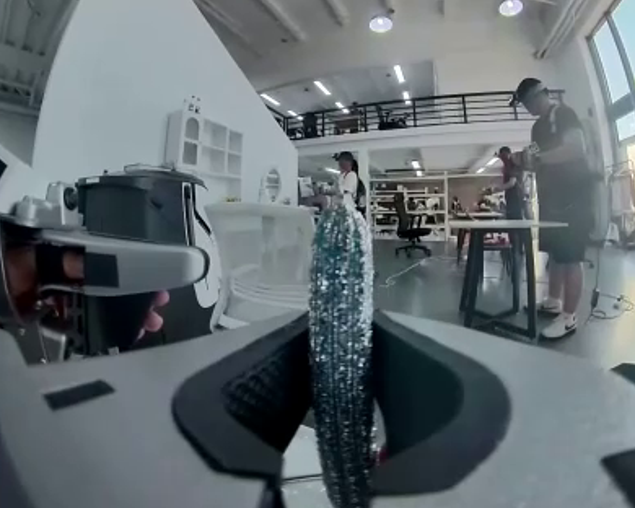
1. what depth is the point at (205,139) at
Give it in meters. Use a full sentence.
The camera depth at the point at (205,139) is 2.6 meters.
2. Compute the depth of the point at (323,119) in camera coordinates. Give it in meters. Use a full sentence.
Relative to the camera, the point at (323,119) sits at a depth of 5.7 meters.
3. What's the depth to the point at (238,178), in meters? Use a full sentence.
The point at (238,178) sits 3.2 meters from the camera.
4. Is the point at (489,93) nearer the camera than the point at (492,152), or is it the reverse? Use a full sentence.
Comparing the point at (489,93) with the point at (492,152), the nearer to the camera is the point at (489,93).
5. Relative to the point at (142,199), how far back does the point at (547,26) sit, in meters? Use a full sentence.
The range offset of the point at (547,26) beyond the point at (142,199) is 1.1 meters.
